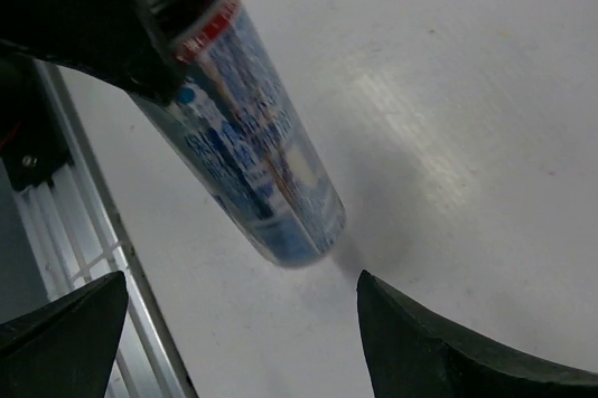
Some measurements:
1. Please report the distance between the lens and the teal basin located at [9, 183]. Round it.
teal basin not found
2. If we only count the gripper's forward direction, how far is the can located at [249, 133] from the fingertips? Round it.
approximately 2 in
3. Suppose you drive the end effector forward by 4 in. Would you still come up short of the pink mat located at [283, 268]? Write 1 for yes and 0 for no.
no pink mat visible
